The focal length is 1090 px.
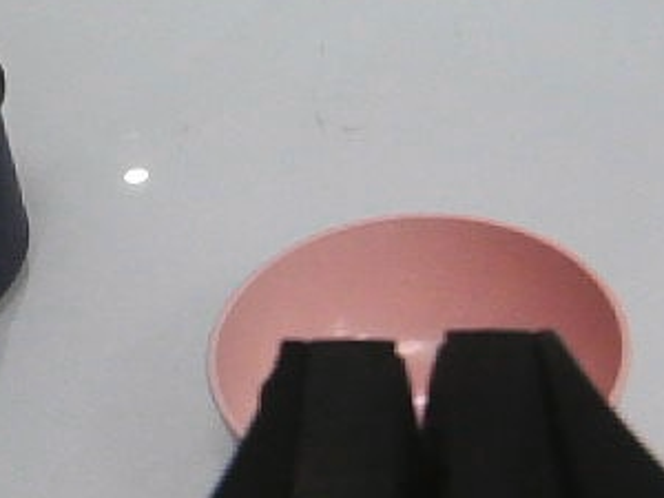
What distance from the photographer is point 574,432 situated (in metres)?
0.094

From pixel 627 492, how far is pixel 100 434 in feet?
1.137

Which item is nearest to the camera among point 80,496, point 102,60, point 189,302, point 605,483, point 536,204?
point 605,483

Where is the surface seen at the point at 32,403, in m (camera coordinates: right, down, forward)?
(-0.112, 0.057, 0.428)

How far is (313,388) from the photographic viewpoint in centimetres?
10.3

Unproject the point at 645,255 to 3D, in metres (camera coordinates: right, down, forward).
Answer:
(0.136, 0.003, 0.471)

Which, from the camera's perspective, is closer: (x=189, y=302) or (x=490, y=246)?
(x=490, y=246)

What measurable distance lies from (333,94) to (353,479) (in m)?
0.539

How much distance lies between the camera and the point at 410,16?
0.701 metres

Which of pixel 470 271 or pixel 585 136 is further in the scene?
pixel 585 136

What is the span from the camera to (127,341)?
0.453m

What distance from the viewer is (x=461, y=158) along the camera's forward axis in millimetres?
551

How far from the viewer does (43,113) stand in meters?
0.622

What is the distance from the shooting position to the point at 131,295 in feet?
1.569

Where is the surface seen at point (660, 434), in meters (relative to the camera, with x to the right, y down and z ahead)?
(0.115, 0.065, 0.388)

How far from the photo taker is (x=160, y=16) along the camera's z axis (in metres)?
0.731

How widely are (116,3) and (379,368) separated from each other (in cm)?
69.3

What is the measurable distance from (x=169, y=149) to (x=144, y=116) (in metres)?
0.043

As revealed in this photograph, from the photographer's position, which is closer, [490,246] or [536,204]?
[490,246]

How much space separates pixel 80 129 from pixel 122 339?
0.188 m

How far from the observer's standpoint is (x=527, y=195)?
1.698 ft

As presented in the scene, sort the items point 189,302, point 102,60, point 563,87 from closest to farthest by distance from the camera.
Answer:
1. point 189,302
2. point 563,87
3. point 102,60

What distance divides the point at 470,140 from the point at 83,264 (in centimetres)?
20.4
